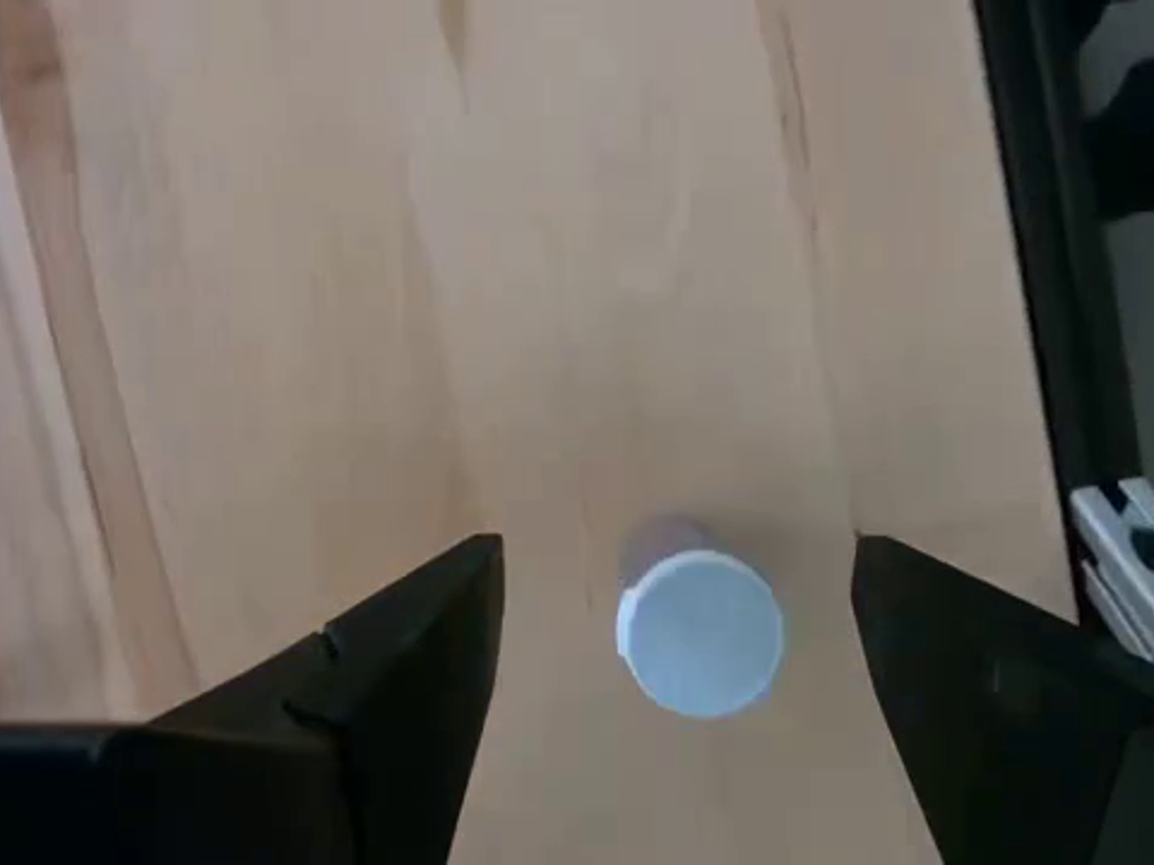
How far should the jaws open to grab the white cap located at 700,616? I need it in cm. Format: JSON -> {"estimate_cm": 2.7}
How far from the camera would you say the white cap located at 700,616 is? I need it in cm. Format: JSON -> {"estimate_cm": 13.2}
